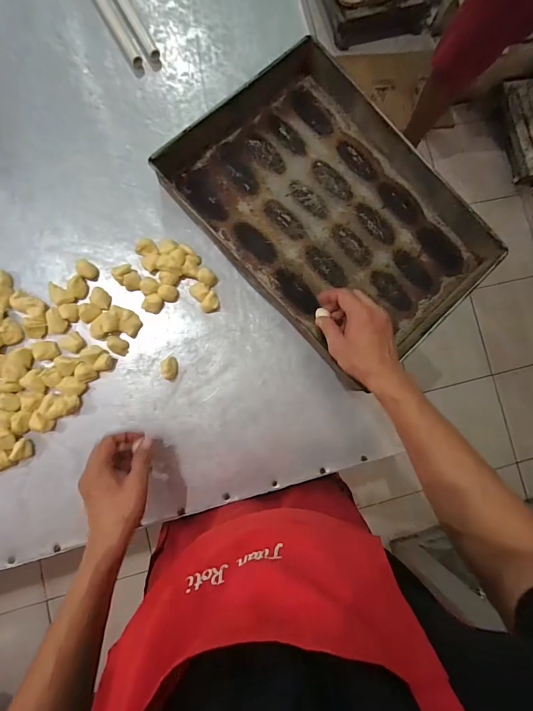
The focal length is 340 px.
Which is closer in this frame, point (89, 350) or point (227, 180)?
point (89, 350)

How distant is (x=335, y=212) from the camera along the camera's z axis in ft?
1.989

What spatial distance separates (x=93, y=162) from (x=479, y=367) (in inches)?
62.98

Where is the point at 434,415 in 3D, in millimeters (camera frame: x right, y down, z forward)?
(200, 71, 403)

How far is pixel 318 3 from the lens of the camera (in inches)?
58.76

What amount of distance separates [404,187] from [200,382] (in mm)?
512

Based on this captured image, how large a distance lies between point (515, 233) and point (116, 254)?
1811 millimetres

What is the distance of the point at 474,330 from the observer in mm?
1456

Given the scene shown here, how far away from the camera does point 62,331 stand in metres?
0.532

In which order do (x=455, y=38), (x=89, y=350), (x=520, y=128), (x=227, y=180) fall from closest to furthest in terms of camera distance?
1. (x=89, y=350)
2. (x=227, y=180)
3. (x=455, y=38)
4. (x=520, y=128)

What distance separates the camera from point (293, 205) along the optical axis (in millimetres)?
604

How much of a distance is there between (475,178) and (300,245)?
1505 millimetres

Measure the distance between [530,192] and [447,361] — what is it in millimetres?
915

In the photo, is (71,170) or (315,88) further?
(315,88)

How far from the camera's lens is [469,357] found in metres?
1.469

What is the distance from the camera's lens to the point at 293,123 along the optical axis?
2.022ft

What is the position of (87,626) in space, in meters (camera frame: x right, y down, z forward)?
(-0.189, 0.287, 0.357)

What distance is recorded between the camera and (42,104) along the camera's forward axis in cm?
58.2

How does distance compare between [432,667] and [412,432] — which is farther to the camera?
[412,432]

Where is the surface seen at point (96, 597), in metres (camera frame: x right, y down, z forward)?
(-0.186, 0.265, 0.369)

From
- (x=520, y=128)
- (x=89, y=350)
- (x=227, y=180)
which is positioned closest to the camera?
(x=89, y=350)

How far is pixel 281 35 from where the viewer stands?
621 millimetres

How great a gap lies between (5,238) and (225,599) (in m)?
0.619
